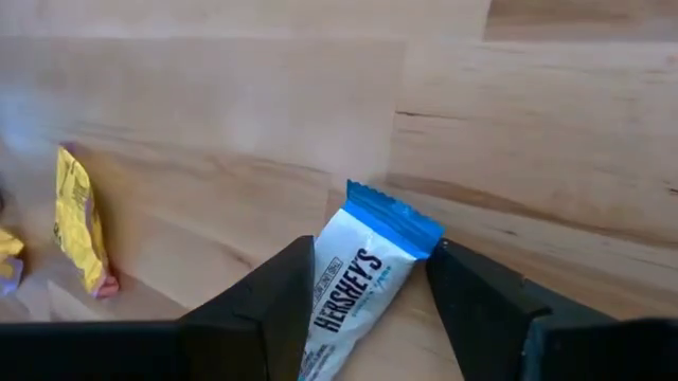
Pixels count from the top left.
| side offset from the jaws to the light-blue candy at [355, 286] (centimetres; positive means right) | -0.8 |
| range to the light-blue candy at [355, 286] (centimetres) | 9.9 |
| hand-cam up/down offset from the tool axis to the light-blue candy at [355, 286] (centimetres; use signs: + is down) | 0.5 |
